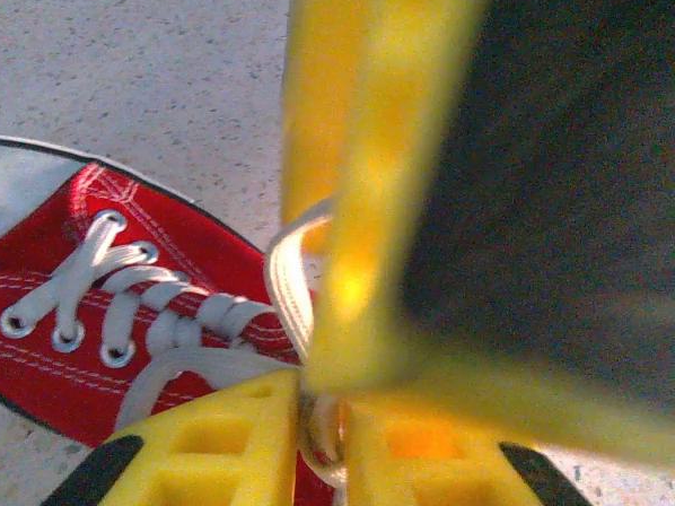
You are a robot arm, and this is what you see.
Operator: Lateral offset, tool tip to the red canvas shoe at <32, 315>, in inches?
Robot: 3.3 in to the left.
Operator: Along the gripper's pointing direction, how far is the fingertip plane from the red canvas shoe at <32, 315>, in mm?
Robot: About 32 mm, forward only.
